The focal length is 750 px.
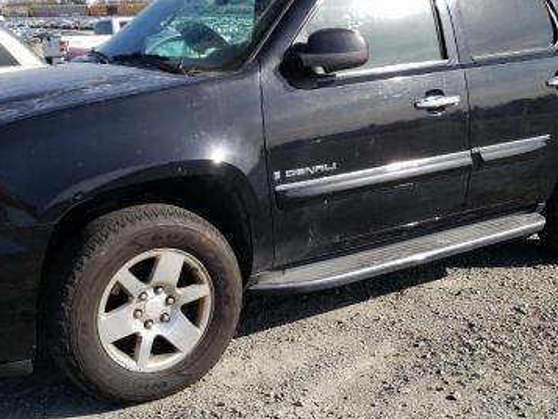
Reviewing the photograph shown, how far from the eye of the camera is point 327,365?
3.52 meters

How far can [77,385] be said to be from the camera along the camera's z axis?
305cm

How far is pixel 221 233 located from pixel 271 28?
984 millimetres

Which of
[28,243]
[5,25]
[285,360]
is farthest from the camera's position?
[5,25]

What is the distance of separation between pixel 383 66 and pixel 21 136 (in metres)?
1.79

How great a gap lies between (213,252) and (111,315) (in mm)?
492

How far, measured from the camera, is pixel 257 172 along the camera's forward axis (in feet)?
10.9

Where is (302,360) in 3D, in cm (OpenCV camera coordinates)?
(11, 71, 358)

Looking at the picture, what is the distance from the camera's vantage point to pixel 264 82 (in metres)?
3.36

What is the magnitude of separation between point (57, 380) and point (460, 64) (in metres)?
2.55

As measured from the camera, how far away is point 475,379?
335cm

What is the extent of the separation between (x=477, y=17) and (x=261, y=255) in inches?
71.9

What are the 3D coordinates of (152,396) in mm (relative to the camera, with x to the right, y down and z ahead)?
(-533, 784, 3161)

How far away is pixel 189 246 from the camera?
10.3ft

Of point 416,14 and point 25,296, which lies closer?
point 25,296

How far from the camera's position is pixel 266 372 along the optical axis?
3464mm

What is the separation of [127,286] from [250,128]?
867mm

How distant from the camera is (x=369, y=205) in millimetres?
3710

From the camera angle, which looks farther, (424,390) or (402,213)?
(402,213)

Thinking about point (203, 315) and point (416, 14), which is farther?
point (416, 14)

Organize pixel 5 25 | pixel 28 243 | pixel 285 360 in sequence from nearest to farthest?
pixel 28 243 → pixel 285 360 → pixel 5 25

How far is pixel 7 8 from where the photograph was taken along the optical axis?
65876 millimetres

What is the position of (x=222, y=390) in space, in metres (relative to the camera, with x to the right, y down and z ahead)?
(-0.25, 0.79, 3.31)
